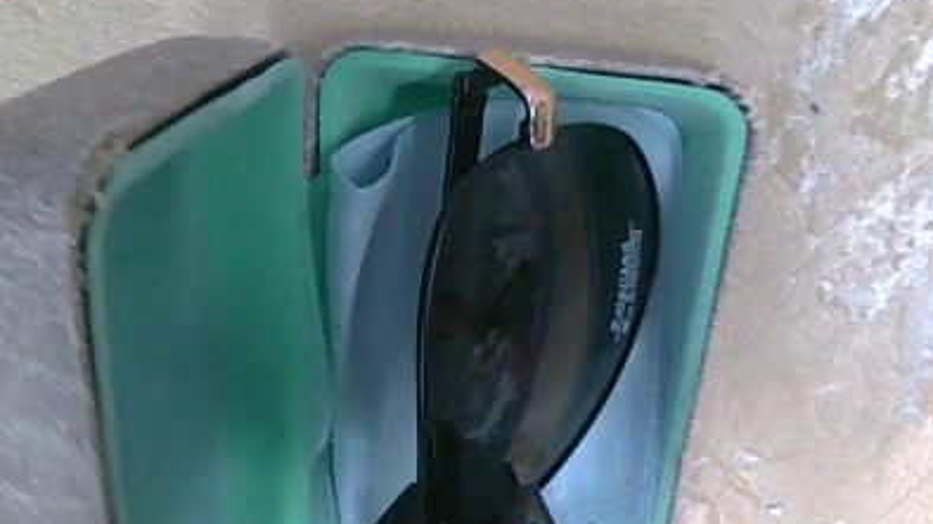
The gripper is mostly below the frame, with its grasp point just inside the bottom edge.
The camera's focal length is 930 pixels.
The approach depth from the fingertips to the light-blue cloth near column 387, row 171 is about 3.3 centimetres.
In the left-right direction, the light-blue cloth is displaced from the claw by 1.2 centimetres to the left.
